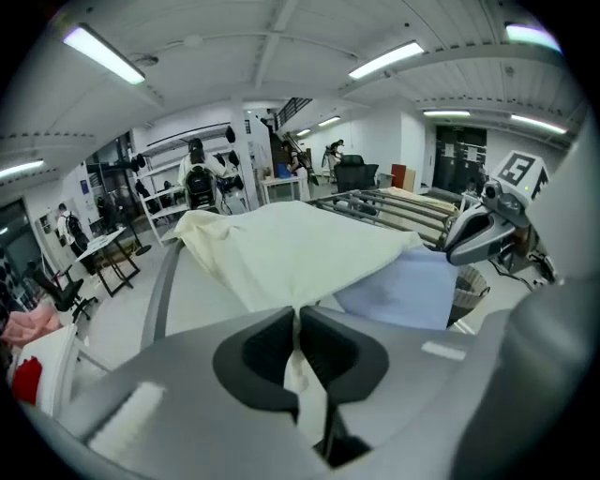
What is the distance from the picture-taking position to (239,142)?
2439 millimetres

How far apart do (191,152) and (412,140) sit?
193.48 inches

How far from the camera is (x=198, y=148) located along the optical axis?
119.9cm

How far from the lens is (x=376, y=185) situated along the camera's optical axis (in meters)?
3.608

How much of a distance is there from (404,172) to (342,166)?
2.454 m

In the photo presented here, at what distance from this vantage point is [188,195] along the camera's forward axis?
120.6 centimetres

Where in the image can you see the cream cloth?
[291,252]

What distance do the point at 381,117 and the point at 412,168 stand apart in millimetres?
1682

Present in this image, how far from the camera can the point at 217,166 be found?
4.487ft

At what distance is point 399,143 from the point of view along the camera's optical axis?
2.749 m

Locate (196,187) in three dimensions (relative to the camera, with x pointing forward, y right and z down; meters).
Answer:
(1.196, -0.970, -0.486)

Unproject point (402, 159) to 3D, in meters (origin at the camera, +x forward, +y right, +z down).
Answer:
(2.906, 2.837, -2.031)

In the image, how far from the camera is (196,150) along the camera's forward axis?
3.874 ft

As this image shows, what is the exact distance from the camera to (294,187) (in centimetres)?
326.2
